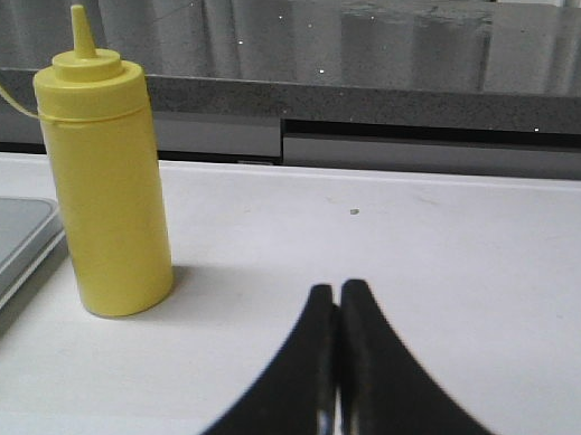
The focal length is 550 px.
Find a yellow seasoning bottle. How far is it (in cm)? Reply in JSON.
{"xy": [93, 102], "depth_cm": 30.6}
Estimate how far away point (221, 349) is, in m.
0.351
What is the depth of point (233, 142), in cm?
60.8
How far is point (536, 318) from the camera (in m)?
0.389
